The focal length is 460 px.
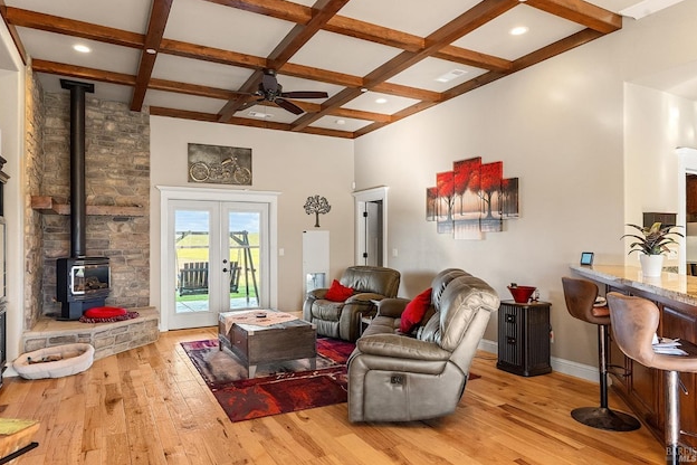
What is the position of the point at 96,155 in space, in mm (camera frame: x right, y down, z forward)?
(-3445, -1047, 6216)

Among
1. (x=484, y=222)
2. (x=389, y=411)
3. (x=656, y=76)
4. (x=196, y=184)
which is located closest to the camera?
(x=389, y=411)

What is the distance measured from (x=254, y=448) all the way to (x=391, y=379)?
1.01 meters

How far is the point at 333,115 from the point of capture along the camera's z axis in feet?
22.2

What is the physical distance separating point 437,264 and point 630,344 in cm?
401

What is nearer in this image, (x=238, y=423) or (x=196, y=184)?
(x=238, y=423)

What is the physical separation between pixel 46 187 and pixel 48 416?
352cm

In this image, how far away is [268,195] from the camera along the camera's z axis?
24.5 feet

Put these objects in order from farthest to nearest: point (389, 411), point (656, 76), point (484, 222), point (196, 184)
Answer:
point (196, 184) → point (484, 222) → point (656, 76) → point (389, 411)

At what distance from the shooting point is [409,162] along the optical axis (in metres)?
6.69

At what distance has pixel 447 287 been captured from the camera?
377cm

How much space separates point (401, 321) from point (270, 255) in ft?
12.2

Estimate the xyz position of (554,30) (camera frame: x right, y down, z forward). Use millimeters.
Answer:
(1890, -1848, 4169)

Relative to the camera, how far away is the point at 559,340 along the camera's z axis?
451cm

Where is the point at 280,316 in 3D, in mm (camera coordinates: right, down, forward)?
(-741, 925, 5000)

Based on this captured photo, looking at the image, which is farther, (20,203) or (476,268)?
(476,268)

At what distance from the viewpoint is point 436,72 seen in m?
5.16

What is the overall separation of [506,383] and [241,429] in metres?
2.39

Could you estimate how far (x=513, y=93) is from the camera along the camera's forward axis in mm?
4979

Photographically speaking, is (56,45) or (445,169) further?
(445,169)

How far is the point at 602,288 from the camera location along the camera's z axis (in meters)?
4.09

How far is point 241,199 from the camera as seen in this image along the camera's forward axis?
286 inches

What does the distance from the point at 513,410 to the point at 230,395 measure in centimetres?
230
